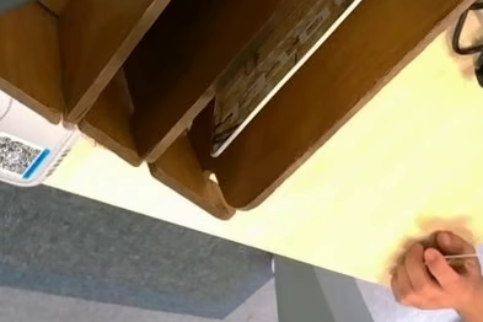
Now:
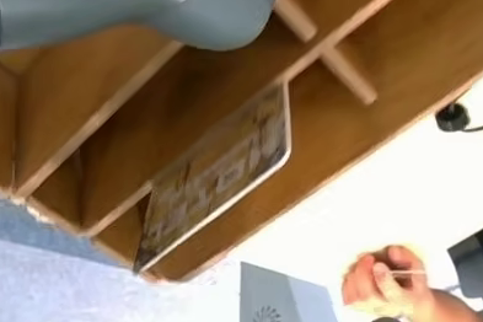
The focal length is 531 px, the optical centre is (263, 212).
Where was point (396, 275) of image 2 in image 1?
[449, 261]
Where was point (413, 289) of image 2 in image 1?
[468, 275]
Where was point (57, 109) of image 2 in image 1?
[104, 26]
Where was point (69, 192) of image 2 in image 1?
[121, 123]
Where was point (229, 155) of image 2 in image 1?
[302, 20]
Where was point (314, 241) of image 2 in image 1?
[358, 231]
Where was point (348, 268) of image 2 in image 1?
[395, 260]
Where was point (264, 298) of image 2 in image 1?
out of view
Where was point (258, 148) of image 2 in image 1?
out of view
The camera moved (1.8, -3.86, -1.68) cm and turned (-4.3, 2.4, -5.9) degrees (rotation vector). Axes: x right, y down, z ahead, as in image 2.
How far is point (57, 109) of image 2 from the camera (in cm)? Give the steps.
Same point in image 1: (104, 26)
Lens distortion: small
Corrected for the turn = (104, 26) rotated by (4.3, -2.4, 5.9) degrees = (97, -40)
Parallax in y = -40 - 109 = -149 px
Pixels from centre = -40 - 212 = -252 px
Depth = (focal length * move down - pixels from centre * move ahead) / parallax = (531 * (-3.86) - (-252) * (-1.68)) / (-149) = (-2049.66 - 423.36) / (-149) = -2473.02 / (-149) = 16.6 cm
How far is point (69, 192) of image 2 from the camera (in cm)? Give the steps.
Same point in image 1: (121, 123)
Lens distortion: small
Corrected for the turn = (121, 123) rotated by (4.3, -2.4, 5.9) degrees = (107, 64)
Parallax in y = 64 - 192 = -128 px
Pixels from centre = 64 - 212 = -148 px
Depth = (focal length * move down - pixels from centre * move ahead) / parallax = (531 * (-3.86) - (-148) * (-1.68)) / (-128) = (-2049.66 - 248.64) / (-128) = -2298.3 / (-128) = 18.0 cm
